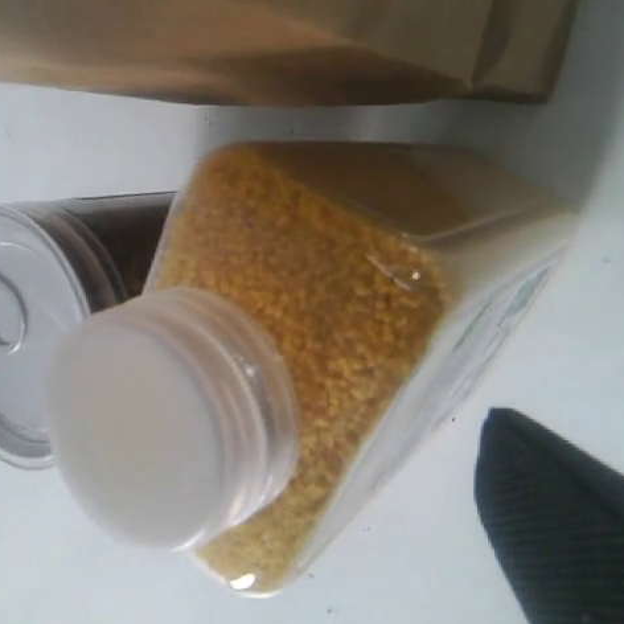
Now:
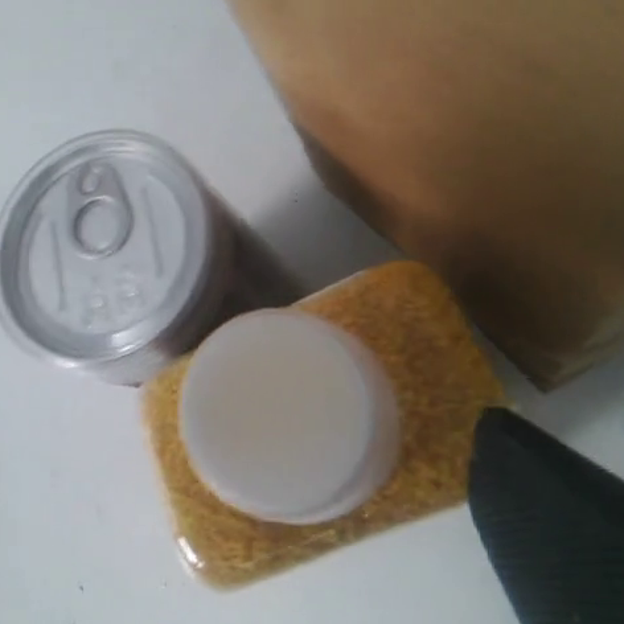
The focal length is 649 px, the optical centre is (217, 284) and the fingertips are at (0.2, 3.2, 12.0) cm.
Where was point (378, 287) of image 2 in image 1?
[201, 203]
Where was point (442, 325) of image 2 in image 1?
[274, 200]
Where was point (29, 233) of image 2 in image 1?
out of view
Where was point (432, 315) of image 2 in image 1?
[260, 196]
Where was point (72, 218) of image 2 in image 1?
out of view
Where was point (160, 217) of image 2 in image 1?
[32, 270]
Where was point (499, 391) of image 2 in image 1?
[364, 230]
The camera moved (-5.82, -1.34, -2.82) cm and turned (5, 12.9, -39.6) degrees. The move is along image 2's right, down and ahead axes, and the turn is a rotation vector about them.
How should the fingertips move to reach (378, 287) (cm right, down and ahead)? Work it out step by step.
Match in image 1: (201, 203)
Lens distortion: small
Corrected for the turn = (201, 203) rotated by (-5, -12.9, 39.6) degrees = (102, 214)
Parallax in x = 102 - 378 = -276 px
Pixels from centre = 102 - 217 = -115 px
Depth = (focal length * move right - pixels from centre * move ahead) / parallax = (649 * (-5.82) - (-115) * (-2.82)) / (-276) = (-3777.18 - 324.3) / (-276) = -4101.48 / (-276) = 14.9 cm
Right of the camera = (x - centre x) * depth / focal length = (378 - 217) * 14.9 / 649 = 3.7 cm
Down from the camera = (y - centre y) * depth / focal length = (287 - 284) * 14.9 / 649 = 0.1 cm
From the fingertips = (right, down, depth) - fingertips = (3.7, 0.1, 14.9) - (0.2, 3.2, 12.0) = (3.5, -3.1, 2.9) cm
Is that point where the fingertips would close? no
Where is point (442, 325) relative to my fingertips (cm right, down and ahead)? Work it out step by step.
Match in image 1: (274, 200)
Lens distortion: small
Corrected for the turn = (274, 200) rotated by (-5, -12.9, 39.6) degrees = (160, 260)
Parallax in x = 160 - 442 = -282 px
Pixels from centre = 160 - 217 = -57 px
Depth = (focal length * move right - pixels from centre * move ahead) / parallax = (649 * (-5.82) - (-57) * (-2.82)) / (-282) = (-3777.18 - 160.74) / (-282) = -3937.92 / (-282) = 14.0 cm
Right of the camera = (x - centre x) * depth / focal length = (442 - 217) * 14.0 / 649 = 4.9 cm
Down from the camera = (y - centre y) * depth / focal length = (325 - 284) * 14.0 / 649 = 0.9 cm
From the fingertips = (right, down, depth) - fingertips = (4.9, 0.9, 14.0) - (0.2, 3.2, 12.0) = (4.7, -2.3, 2.0) cm
Is that point where the fingertips would close? no
